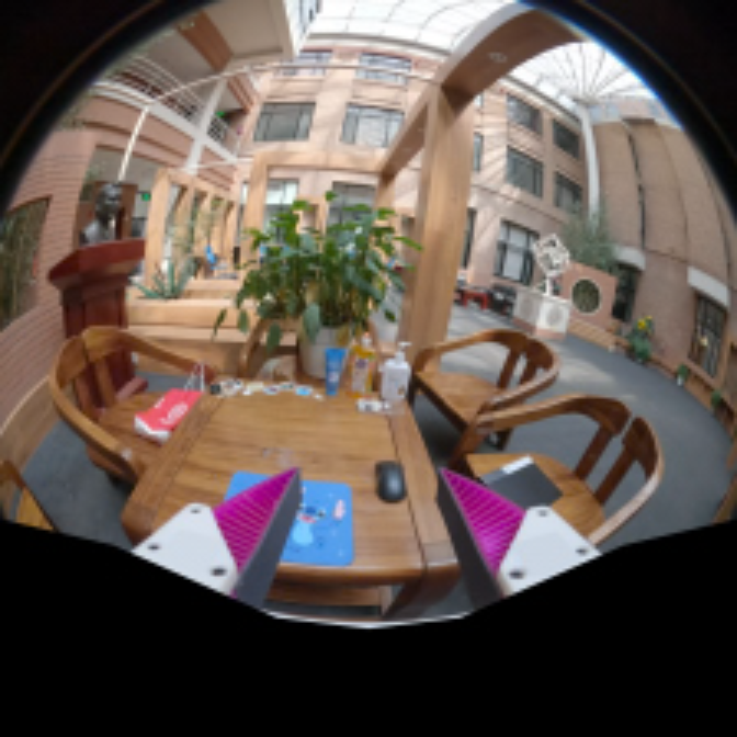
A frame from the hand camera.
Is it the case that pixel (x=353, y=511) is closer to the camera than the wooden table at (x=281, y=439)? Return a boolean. True
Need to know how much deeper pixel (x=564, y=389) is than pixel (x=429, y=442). Looks like 0.98 m.
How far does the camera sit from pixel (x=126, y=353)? 1.46 m from the camera.
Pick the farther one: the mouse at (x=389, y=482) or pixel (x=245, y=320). Looks like pixel (x=245, y=320).
